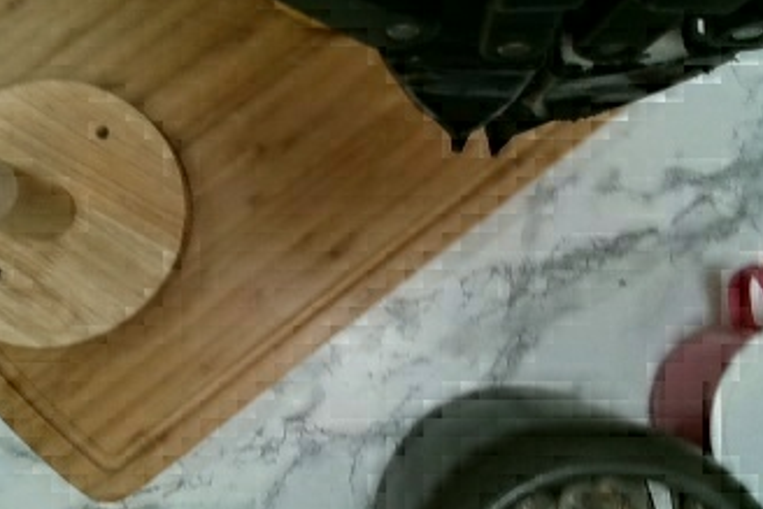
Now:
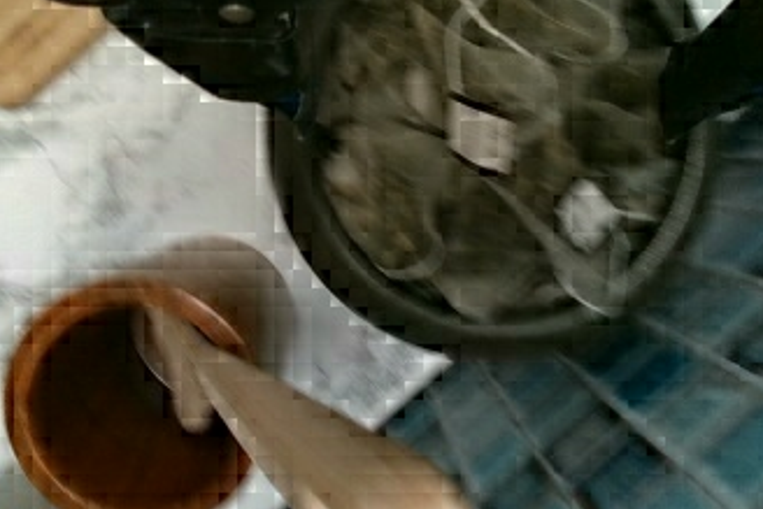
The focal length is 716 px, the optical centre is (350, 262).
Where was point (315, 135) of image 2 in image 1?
out of view
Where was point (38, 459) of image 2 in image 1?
out of view
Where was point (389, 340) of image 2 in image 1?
out of view
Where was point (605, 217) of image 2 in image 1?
out of view
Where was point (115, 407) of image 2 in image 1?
out of view
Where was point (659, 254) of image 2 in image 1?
out of view
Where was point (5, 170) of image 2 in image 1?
out of view
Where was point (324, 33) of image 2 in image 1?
out of view
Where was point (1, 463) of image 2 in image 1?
out of view
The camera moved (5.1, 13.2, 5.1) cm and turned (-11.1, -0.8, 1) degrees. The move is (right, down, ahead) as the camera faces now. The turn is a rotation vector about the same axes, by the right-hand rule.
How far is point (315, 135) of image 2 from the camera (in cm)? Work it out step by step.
Match in image 1: out of view, so can't triangulate
Depth by eye ~ 23.9 cm
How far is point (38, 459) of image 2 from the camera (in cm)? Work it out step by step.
Match in image 1: out of view, so can't triangulate
Depth by eye ~ 24.7 cm
